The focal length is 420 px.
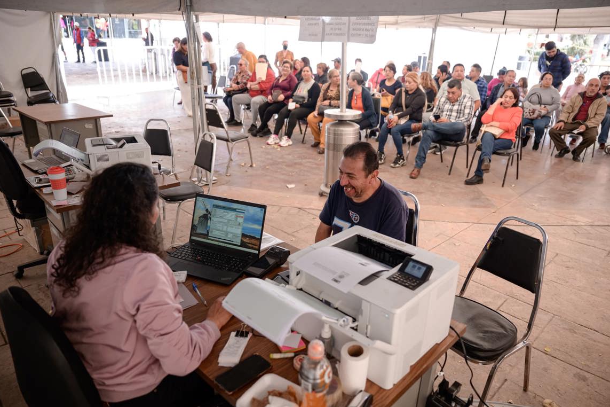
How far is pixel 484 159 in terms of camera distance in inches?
227

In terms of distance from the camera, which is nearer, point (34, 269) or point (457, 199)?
point (34, 269)

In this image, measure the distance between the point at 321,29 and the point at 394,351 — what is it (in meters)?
3.67

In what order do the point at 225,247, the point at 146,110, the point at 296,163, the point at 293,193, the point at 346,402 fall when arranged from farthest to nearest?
the point at 146,110
the point at 296,163
the point at 293,193
the point at 225,247
the point at 346,402

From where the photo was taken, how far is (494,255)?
7.51 ft

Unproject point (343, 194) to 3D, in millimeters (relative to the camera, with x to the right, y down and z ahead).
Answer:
(218, -53, 2391)

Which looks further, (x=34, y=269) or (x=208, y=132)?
(x=208, y=132)

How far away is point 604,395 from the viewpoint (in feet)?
7.48

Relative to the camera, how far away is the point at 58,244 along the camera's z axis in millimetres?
1500

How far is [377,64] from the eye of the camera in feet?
51.7

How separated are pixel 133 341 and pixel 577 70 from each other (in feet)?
51.5

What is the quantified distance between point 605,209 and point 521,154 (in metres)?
2.40

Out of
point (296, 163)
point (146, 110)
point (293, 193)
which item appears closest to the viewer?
point (293, 193)

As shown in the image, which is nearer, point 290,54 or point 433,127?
point 433,127

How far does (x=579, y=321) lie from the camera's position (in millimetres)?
2880

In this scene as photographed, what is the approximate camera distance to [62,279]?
4.41 ft

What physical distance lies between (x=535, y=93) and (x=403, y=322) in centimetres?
722

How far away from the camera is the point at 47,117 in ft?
16.4

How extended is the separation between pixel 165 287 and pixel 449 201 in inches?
168

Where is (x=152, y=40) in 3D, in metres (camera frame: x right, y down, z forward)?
(-5.53, -5.93, 15.39)

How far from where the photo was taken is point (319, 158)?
668cm

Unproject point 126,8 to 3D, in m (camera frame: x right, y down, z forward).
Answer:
(-1.76, -1.92, 4.17)

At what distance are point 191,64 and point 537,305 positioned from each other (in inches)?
165
